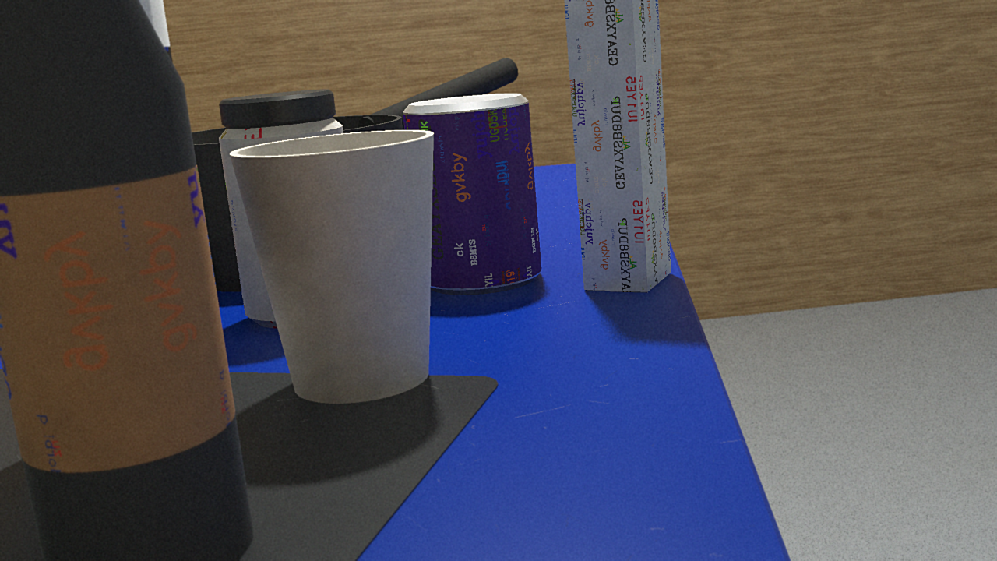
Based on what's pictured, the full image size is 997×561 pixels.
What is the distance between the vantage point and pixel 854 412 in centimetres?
238.3

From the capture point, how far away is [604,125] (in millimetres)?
546

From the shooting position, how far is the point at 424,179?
16.50 inches

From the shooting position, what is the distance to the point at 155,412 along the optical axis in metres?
0.273

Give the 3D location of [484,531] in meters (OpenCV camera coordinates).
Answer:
(-0.004, 0.076, 0.306)

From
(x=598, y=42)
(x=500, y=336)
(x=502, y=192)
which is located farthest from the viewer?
(x=502, y=192)

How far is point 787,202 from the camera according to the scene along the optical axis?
3.157 metres

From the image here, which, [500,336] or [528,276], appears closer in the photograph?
[500,336]

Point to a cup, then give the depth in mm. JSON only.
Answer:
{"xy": [345, 257], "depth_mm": 403}

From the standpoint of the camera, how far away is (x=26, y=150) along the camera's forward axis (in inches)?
9.90

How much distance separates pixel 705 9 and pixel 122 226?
9.635 feet

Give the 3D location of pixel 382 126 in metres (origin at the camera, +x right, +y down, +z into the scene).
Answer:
(-0.076, -0.101, 0.666)

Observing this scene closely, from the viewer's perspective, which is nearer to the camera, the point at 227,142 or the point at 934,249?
the point at 227,142

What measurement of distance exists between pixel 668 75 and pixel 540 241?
243.4cm

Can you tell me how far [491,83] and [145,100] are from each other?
60.5 cm

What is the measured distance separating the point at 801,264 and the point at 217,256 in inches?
110.28

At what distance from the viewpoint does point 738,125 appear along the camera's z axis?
121.59 inches

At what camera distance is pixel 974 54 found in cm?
310.4
